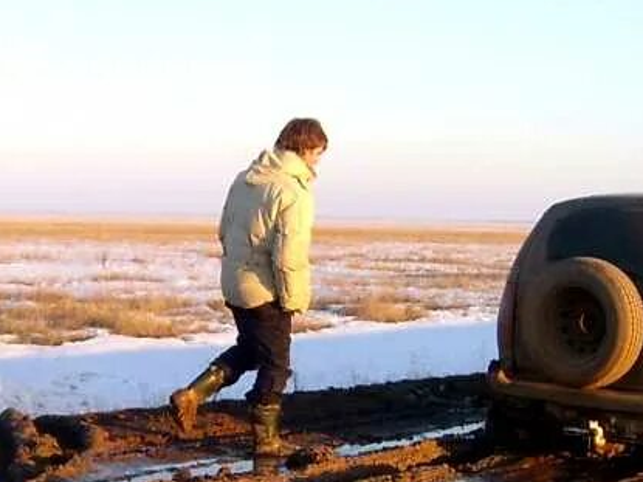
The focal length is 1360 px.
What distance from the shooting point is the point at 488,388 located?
9233mm

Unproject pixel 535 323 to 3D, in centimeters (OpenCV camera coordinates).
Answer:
(135, 52, 869)

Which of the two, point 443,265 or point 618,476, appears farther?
point 443,265

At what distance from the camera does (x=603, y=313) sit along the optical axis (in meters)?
8.33

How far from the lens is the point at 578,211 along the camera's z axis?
8832mm

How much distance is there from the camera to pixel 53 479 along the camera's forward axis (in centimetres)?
829

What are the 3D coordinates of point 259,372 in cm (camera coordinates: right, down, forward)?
(-43, 91, 933)

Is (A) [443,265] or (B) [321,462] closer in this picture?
(B) [321,462]

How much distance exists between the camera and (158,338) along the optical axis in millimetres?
20715

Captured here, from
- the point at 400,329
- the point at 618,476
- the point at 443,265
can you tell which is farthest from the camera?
the point at 443,265

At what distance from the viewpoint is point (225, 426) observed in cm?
1066

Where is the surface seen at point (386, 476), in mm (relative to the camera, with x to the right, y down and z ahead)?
(408, 1474, 8479)

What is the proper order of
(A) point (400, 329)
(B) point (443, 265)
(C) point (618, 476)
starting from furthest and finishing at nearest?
1. (B) point (443, 265)
2. (A) point (400, 329)
3. (C) point (618, 476)

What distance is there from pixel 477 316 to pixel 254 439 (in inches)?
689

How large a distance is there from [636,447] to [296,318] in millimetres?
16377

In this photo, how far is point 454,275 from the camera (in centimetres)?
4442

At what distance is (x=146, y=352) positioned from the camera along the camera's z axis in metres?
18.6

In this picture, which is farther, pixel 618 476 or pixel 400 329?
pixel 400 329

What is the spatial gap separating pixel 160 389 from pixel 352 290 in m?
20.3

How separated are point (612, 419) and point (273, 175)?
267 cm

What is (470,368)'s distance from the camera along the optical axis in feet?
57.4

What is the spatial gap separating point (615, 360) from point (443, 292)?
27.2 metres

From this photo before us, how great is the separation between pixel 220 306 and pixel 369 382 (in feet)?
42.7
